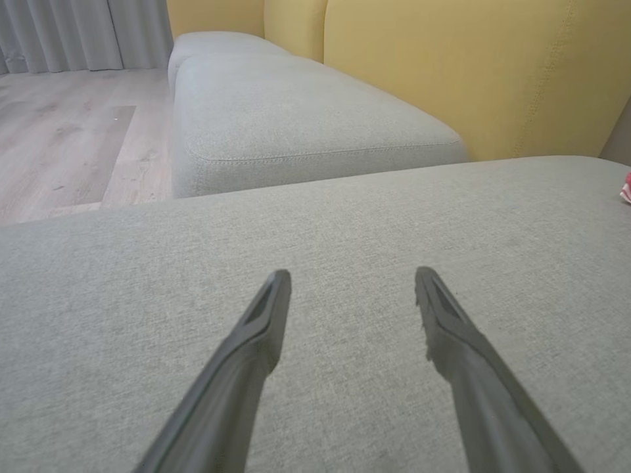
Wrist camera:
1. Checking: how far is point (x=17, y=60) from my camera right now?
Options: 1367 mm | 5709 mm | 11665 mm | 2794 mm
2794 mm
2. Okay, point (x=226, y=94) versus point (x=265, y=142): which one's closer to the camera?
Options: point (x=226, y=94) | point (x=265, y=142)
point (x=265, y=142)
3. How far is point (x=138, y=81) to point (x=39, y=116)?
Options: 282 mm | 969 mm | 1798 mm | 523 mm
969 mm
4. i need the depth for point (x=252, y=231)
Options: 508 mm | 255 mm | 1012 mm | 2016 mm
255 mm
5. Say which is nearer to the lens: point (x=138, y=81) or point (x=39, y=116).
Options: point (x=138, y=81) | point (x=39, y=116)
point (x=39, y=116)
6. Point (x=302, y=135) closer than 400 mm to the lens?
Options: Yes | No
No
